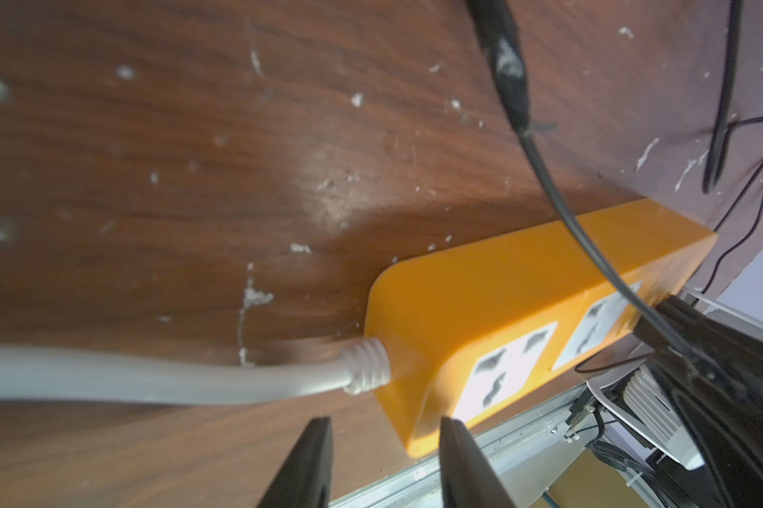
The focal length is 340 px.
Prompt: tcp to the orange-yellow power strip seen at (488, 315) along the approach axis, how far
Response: 0.9 cm ahead.

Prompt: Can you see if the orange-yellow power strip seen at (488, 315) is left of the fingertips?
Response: nope

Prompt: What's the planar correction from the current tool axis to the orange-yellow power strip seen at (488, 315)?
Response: Go 2.9 cm to the right and 2.5 cm up.

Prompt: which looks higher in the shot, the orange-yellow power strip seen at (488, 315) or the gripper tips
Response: In the shot, the orange-yellow power strip seen at (488, 315) appears higher than the gripper tips.

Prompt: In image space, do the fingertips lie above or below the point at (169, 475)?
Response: In the photo, the fingertips are above the point at (169, 475).

